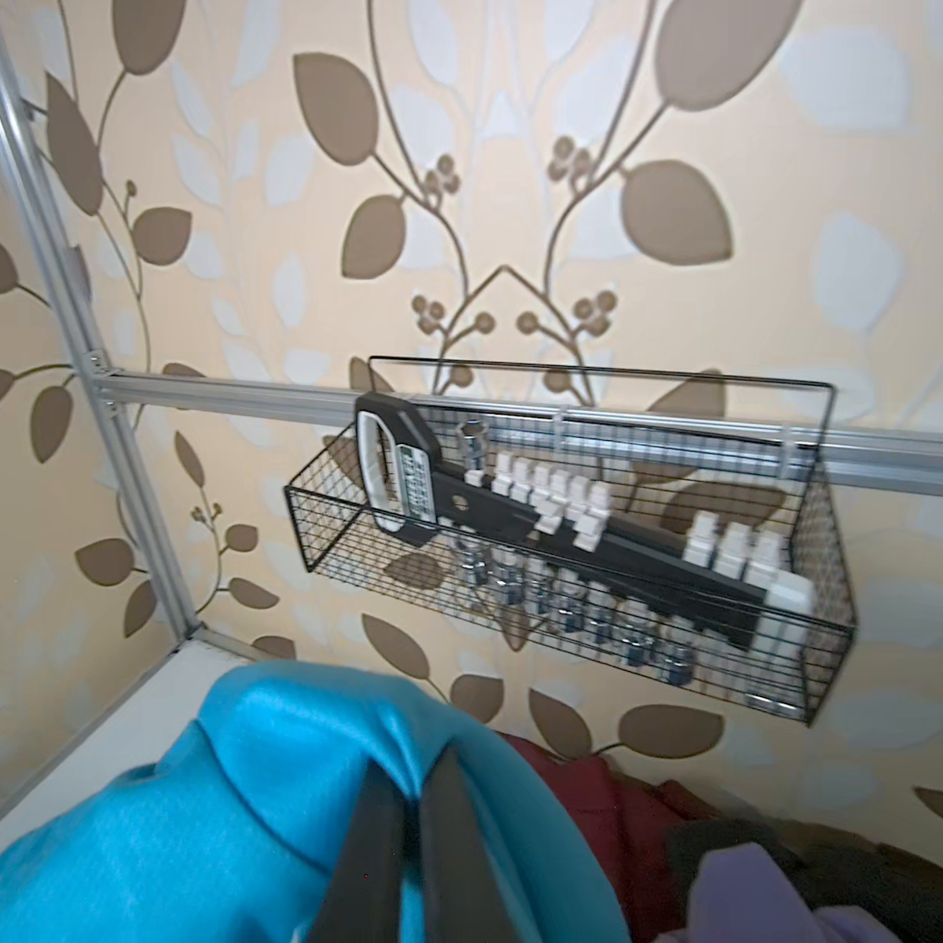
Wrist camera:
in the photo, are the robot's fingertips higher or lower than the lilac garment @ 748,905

The robot's fingertips are higher in the photo.

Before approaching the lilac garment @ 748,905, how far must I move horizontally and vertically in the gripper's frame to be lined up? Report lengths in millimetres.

Move 239 mm to the right and 334 mm down.

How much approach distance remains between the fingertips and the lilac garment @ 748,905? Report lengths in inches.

The lilac garment @ 748,905: 5.2 in.

